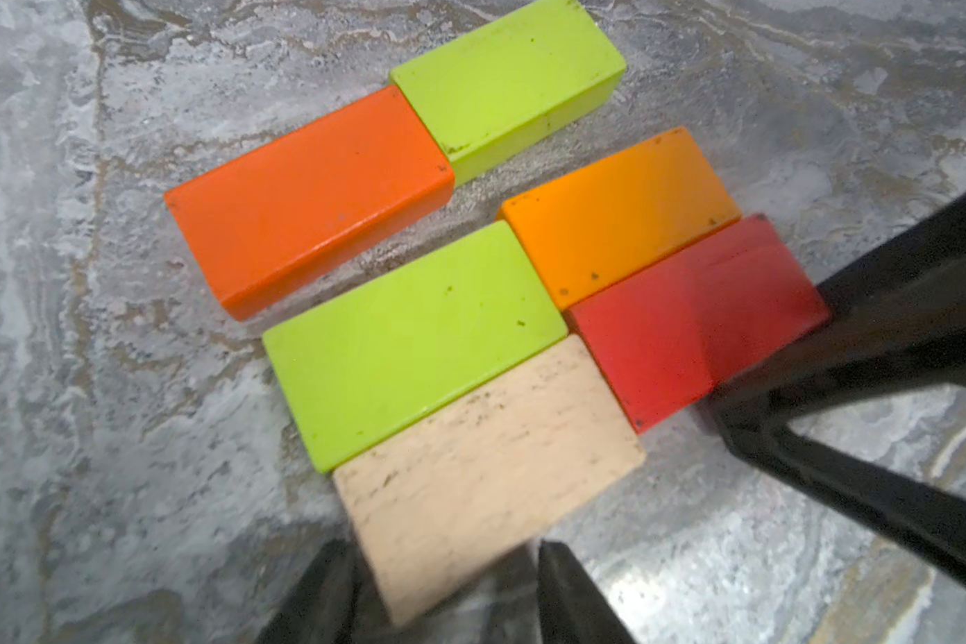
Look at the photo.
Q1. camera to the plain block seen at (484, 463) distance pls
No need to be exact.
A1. 9 cm

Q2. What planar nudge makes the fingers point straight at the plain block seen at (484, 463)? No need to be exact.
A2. 1 cm to the right / 2 cm up

